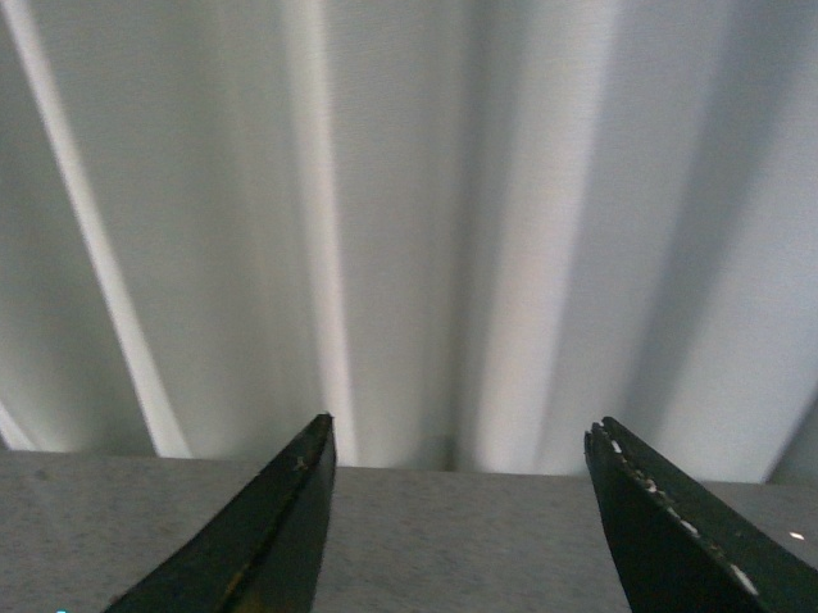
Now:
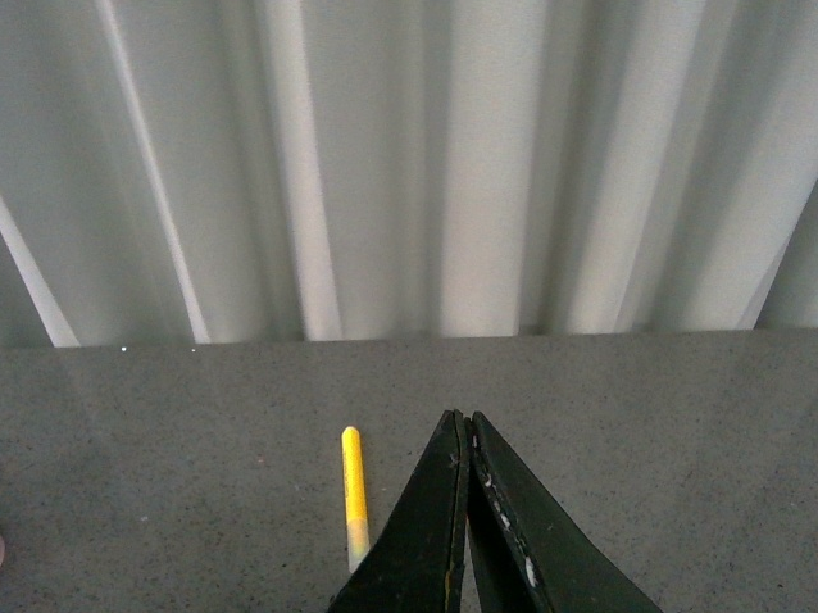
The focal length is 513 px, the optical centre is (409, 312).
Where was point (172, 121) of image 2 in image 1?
[359, 200]
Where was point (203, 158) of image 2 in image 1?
[389, 248]
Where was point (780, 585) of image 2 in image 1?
out of view
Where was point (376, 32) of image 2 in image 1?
[687, 69]
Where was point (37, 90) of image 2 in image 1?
[166, 154]
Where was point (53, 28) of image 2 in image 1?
[195, 68]
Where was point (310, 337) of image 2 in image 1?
[489, 469]
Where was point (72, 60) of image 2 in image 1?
[214, 111]
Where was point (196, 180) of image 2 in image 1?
[377, 278]
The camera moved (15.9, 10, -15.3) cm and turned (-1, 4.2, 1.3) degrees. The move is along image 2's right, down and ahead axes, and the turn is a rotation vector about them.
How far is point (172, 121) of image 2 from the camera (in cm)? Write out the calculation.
Match in image 1: (359, 200)
Lens distortion: small
Without the rotation = (359, 200) rotated by (1, -4.2, -1.3) degrees = (318, 191)
Parallax in x = 318 - 172 = 146 px
Pixels from centre = 318 - 409 = -91 px
Depth = (focal length * move right - pixels from centre * move ahead) / parallax = (513 * 15.9 - (-91) * (-15.3)) / 146 = (8156.7 - 1392.3) / 146 = 6764.4 / 146 = 46.3 cm
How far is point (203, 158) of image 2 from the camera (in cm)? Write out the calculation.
Match in image 1: (389, 248)
Lens distortion: small
Without the rotation = (389, 248) rotated by (1, -4.2, -1.3) degrees = (350, 239)
Parallax in x = 350 - 203 = 147 px
Pixels from centre = 350 - 409 = -59 px
Depth = (focal length * move right - pixels from centre * move ahead) / parallax = (513 * 15.9 - (-59) * (-15.3)) / 147 = (8156.7 - 902.7) / 147 = 7254 / 147 = 49.3 cm
